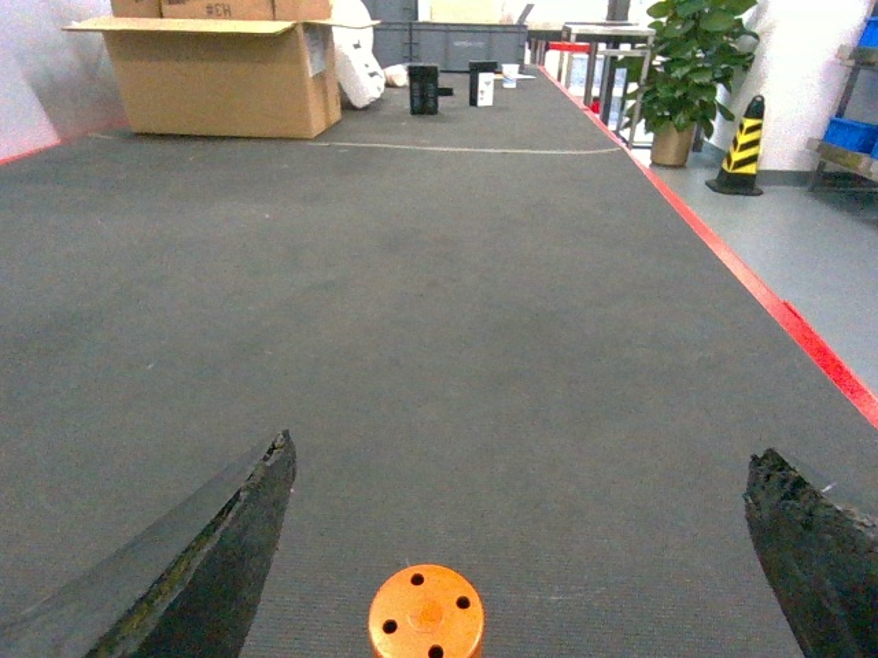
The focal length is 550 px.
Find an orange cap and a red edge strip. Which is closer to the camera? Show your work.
Orange cap: at (427, 612), depth ~ 22.1 cm
Red edge strip: at (768, 309), depth ~ 62.9 cm
Comparison: 22.1 < 62.9
Closer: orange cap
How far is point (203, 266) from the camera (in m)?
0.694
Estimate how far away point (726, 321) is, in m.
0.600
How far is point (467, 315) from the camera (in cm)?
59.4
